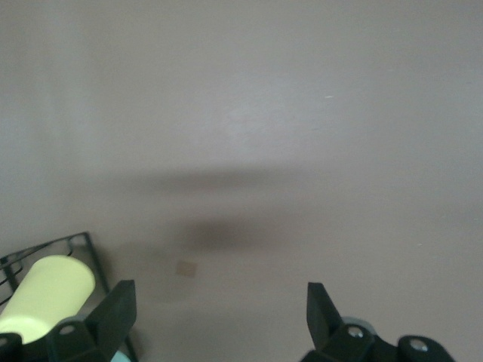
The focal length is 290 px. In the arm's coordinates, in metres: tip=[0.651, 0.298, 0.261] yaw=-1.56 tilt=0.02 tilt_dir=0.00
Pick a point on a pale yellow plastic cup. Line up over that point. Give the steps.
Pale yellow plastic cup: at (57, 284)
Where the gripper would land: (234, 206)
Error right in the image ≈ -0.193 m
Error up in the image ≈ -0.064 m
Image right, in the arm's axes = (cos(yaw), sin(yaw)) = (cos(-1.56), sin(-1.56)) = (0.011, -1.000)
Image up, in the arm's axes = (-sin(yaw), cos(yaw)) = (1.000, 0.011)
Move = error right × image right + error up × image up = -0.193 × (0.011, -1.000) + (-0.064) × (1.000, 0.011) = (-0.066, 0.192) m
Target = tip + move = (0.651, 0.298) + (-0.066, 0.192) = (0.585, 0.490) m
Length of the move = √((-0.066)² + 0.192²) = 0.203 m
Already lined up (within 0.02 m)? 0.203 ≥ 0.02, so no
